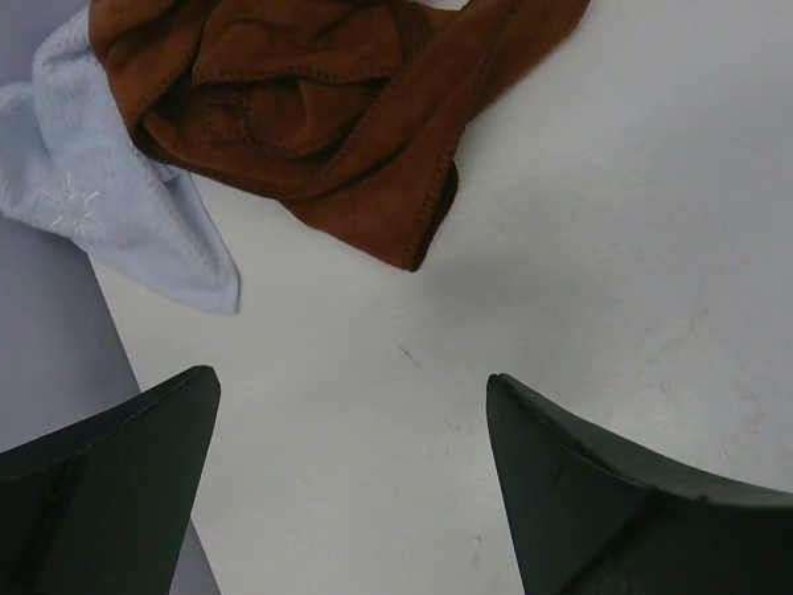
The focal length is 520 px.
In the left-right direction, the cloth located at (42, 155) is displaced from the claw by 19 cm left.
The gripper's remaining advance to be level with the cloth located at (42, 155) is 19 cm.
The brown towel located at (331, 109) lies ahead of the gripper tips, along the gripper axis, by 16 cm.
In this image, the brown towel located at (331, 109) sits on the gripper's left.
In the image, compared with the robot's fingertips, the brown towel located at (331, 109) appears higher.
